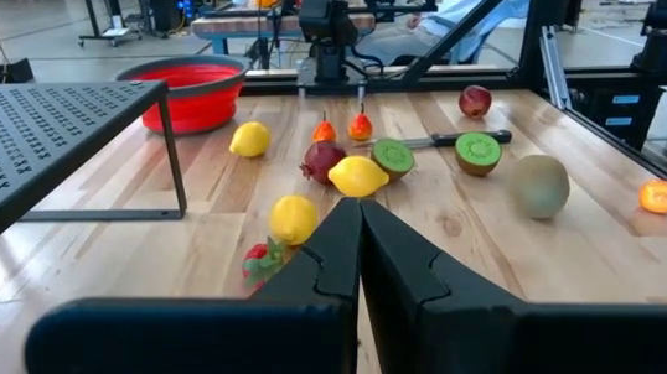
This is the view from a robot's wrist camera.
The glossy orange toy fruit at <658, 193> stays where it is. Does the round yellow toy lemon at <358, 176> need to be moved left or right to reach it? -> Right
With the gripper camera view in mind, would the round yellow toy lemon be wider than 3 cm? True or false? -> True
